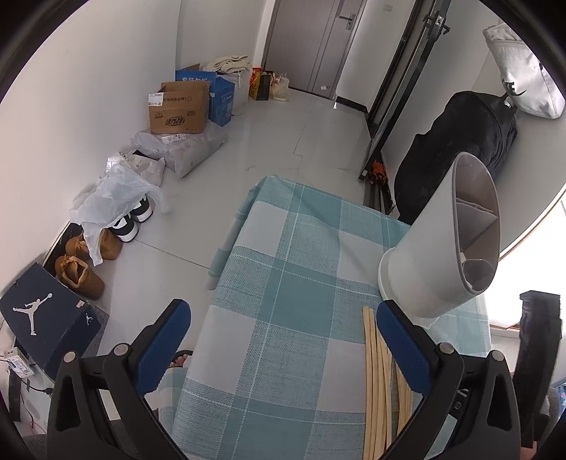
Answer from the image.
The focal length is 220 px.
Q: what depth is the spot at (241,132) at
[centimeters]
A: 115.2 cm
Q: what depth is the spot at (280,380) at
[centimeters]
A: 16.3 cm
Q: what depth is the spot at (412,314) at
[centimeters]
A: 19.7 cm
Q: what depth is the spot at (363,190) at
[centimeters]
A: 105.8 cm
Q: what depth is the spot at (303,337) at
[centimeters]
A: 19.2 cm
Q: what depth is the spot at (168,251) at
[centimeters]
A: 65.5 cm
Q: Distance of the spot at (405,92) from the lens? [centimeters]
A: 64.8 cm
